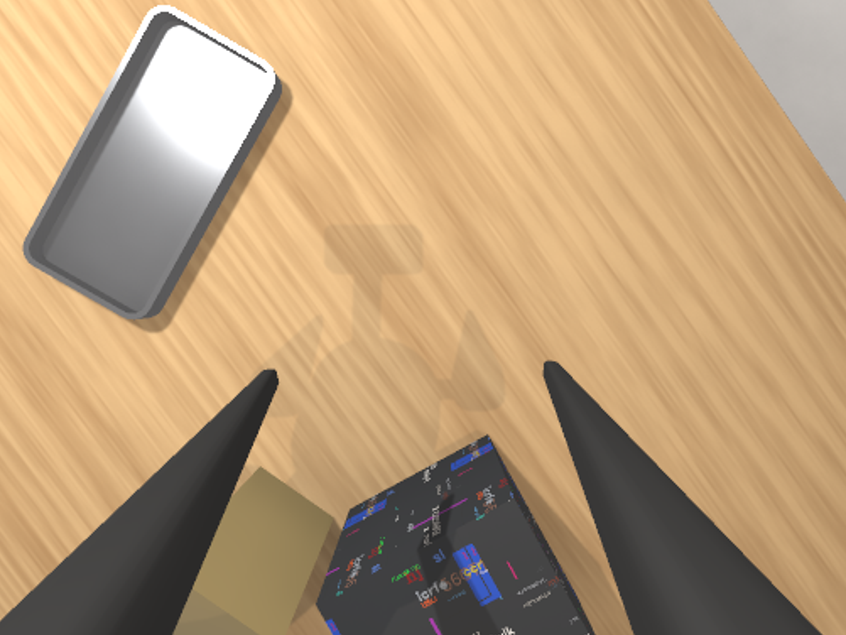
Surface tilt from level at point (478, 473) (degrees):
90°
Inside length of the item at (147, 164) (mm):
153 millimetres
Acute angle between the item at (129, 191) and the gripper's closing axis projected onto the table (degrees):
58°
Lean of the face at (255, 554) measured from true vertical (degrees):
0°
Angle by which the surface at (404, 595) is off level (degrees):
0°
